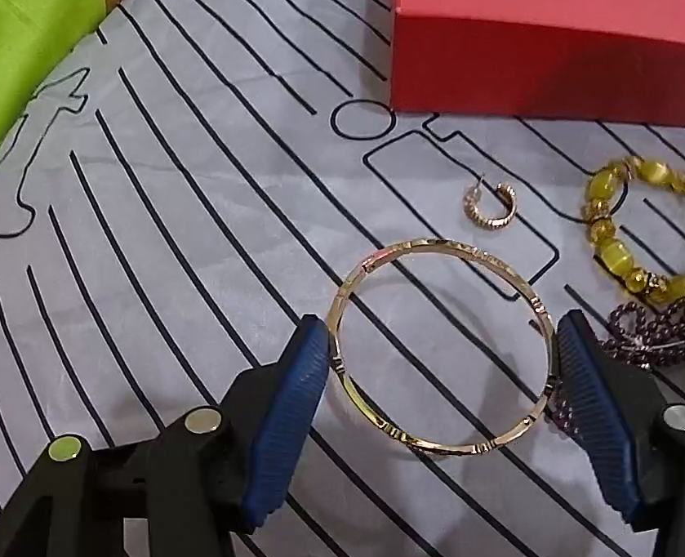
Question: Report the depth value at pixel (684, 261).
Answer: Looks like 15.7 cm.

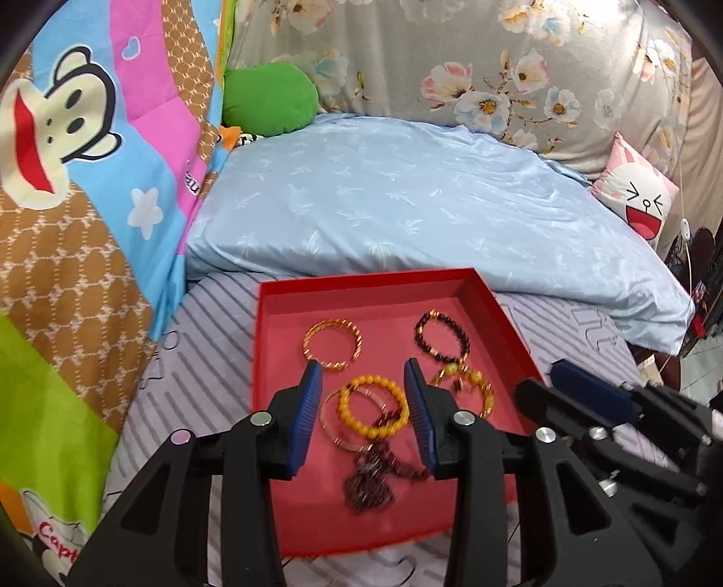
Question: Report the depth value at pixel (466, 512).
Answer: Looks like 4.4 cm.

